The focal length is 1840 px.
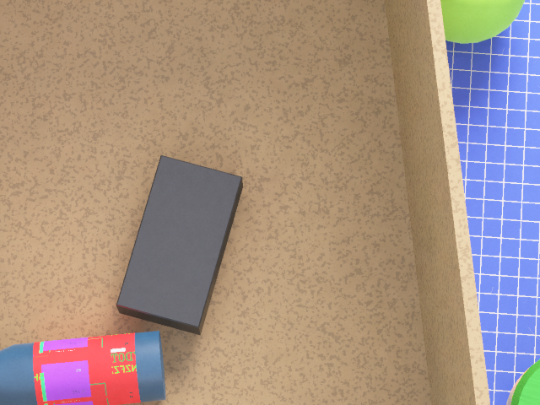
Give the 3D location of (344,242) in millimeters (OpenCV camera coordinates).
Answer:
(48, 26, 1178)

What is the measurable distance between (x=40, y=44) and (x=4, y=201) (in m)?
0.108

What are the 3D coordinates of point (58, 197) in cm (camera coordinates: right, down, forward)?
(-13.6, -0.4, 118.3)

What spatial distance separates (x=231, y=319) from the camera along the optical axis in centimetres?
116.6

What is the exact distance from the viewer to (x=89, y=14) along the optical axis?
121.1cm

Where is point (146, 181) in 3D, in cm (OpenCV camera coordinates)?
(-8.0, -1.3, 118.6)

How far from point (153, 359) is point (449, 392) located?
0.186m

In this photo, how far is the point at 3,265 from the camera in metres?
1.173

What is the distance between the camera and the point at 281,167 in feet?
3.900

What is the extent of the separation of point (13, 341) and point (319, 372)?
194 mm

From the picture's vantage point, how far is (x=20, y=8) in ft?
3.976

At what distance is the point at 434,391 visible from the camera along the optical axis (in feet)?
3.699

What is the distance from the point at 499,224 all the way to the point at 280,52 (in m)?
0.182

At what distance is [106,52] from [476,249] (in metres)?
0.273

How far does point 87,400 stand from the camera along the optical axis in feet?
3.680

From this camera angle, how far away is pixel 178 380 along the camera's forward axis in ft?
3.796

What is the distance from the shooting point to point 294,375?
1.158m

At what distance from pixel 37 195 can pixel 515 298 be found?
31.3 centimetres
